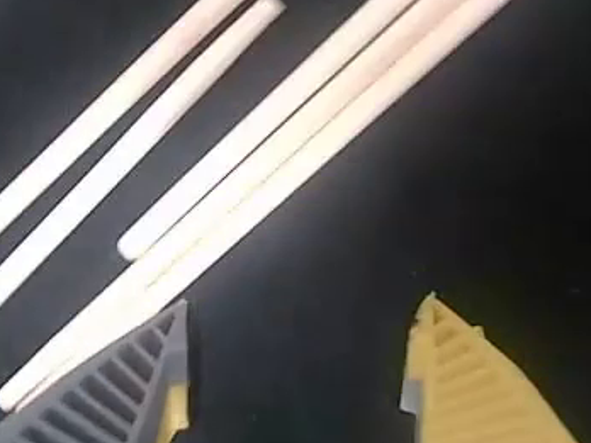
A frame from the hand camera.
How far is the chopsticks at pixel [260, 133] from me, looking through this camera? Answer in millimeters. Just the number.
158
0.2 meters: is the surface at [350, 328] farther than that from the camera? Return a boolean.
false
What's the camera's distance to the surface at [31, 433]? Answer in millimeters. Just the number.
96
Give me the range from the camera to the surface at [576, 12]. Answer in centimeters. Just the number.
14.5
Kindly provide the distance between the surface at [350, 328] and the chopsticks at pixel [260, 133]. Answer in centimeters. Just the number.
4.6
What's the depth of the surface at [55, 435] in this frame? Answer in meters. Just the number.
0.096
